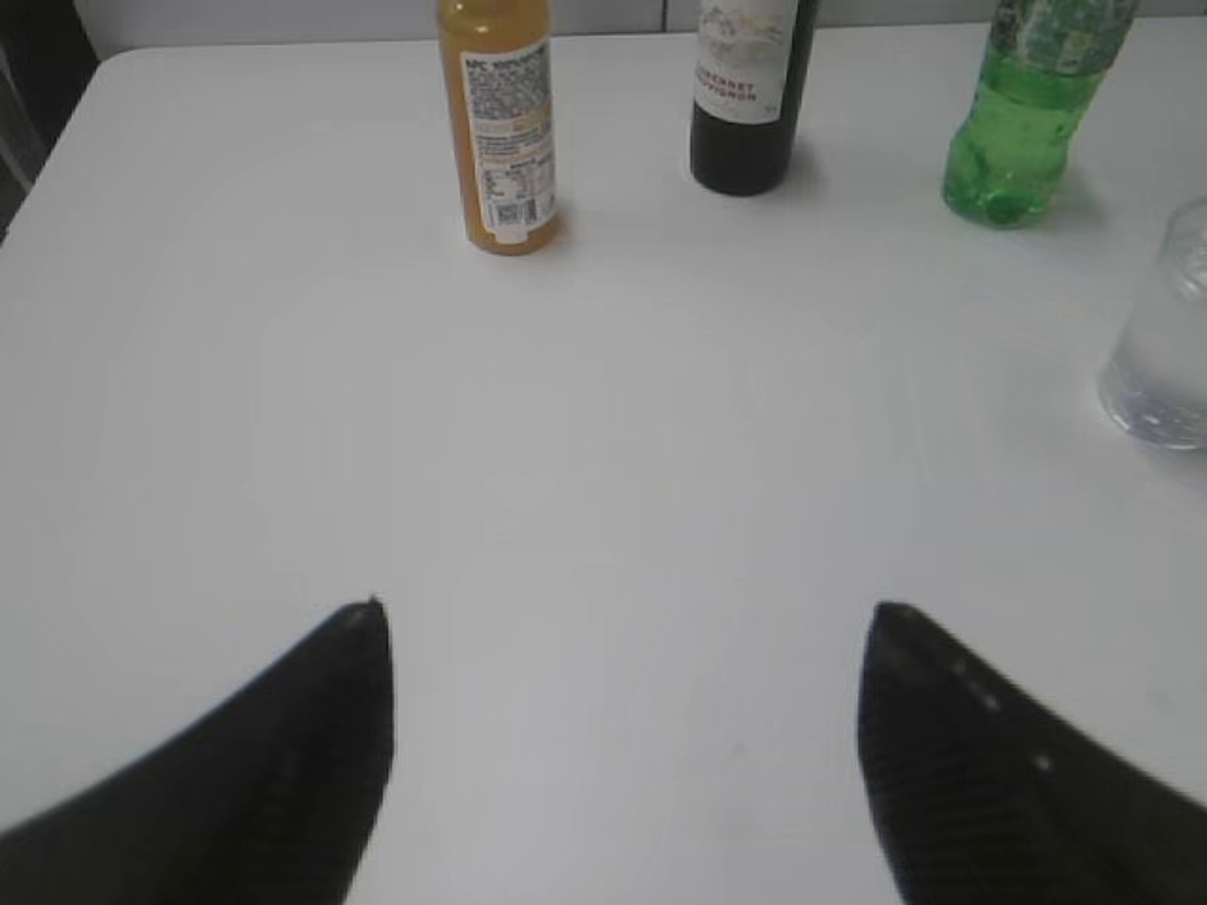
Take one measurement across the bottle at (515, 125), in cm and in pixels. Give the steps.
Actual size ≈ 4.6 cm
Edges: (453, 128), (551, 124)
Apparent size = sqrt((551 - 453)^2 + (128 - 124)^2) = 98 px
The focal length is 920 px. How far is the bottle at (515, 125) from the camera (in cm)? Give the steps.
Distance = focal length * actual size / apparent size = 920 * 4.6 / 98 = 43.2 cm
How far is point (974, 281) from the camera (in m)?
0.478
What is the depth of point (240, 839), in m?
0.076
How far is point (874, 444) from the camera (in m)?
0.408
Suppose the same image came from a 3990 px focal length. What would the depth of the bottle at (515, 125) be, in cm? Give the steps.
Distance = focal length * actual size / apparent size = 3990 * 4.6 / 98 = 187.3 cm
